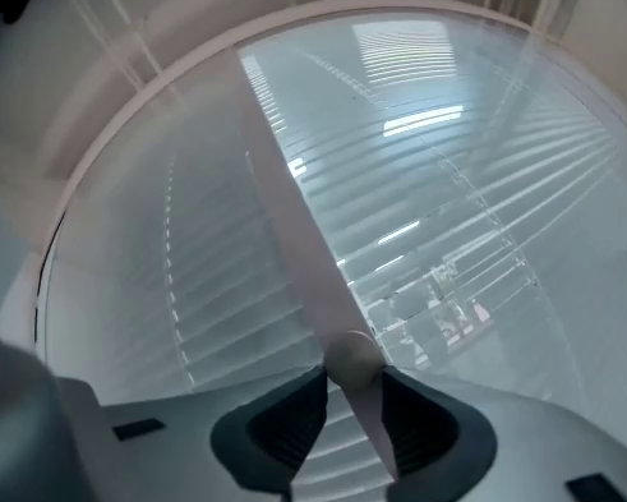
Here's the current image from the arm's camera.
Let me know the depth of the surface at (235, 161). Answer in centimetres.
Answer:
25.0 cm.
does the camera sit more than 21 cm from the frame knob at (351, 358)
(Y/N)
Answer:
N.
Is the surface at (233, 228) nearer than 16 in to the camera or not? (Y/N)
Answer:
Y.
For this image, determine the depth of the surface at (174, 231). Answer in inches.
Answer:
9.6 in.
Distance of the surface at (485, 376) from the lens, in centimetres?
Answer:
9.1 cm.
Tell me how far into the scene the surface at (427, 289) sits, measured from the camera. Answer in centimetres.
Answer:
13.0 cm.
